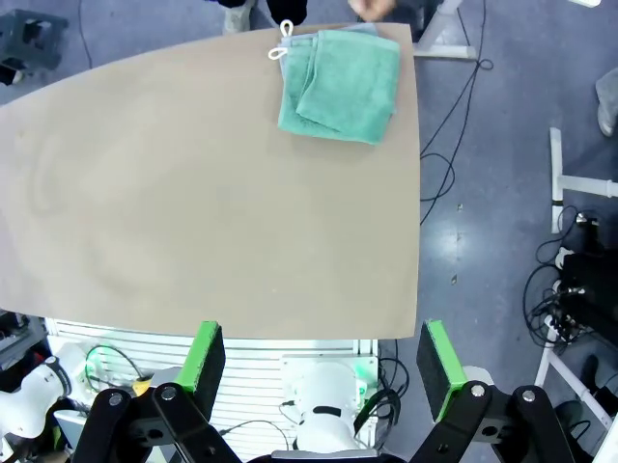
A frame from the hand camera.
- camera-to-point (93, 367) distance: 89.8 centimeters
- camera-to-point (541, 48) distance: 125.3 centimeters
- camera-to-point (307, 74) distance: 54.8 centimeters
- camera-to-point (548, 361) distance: 146.6 centimeters
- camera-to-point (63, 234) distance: 68.8 centimeters
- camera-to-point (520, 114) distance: 133.8 centimeters
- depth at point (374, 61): 52.5 centimeters
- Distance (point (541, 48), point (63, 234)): 201.7 centimeters
